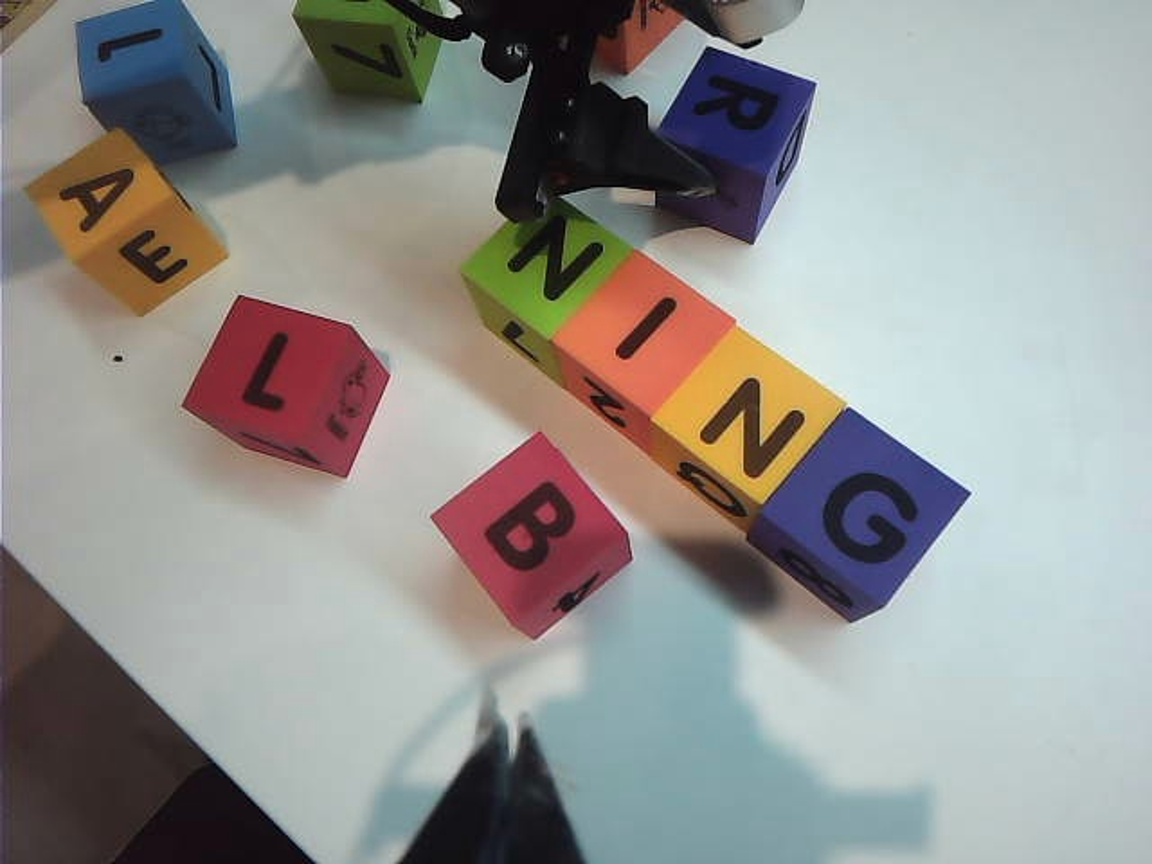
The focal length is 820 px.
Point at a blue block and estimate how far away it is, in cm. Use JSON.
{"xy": [153, 80], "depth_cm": 37.2}
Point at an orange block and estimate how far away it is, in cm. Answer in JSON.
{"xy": [630, 346], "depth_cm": 30.7}
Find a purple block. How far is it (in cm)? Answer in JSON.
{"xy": [861, 508], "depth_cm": 28.0}
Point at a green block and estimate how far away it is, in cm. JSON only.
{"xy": [366, 45], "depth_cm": 38.7}
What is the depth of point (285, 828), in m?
0.309
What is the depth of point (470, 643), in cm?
32.5
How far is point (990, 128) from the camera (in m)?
0.384
